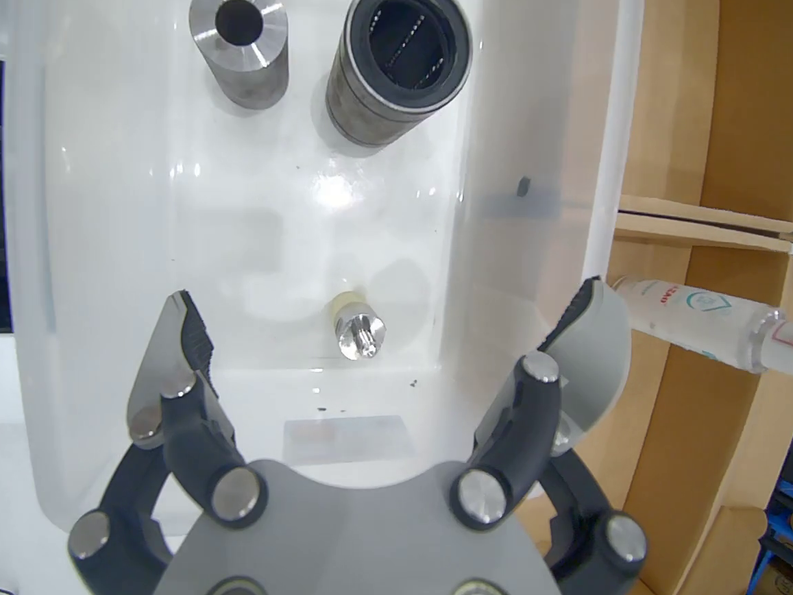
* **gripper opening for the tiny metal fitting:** 1.0 inches.
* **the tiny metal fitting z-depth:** 6.5 inches.
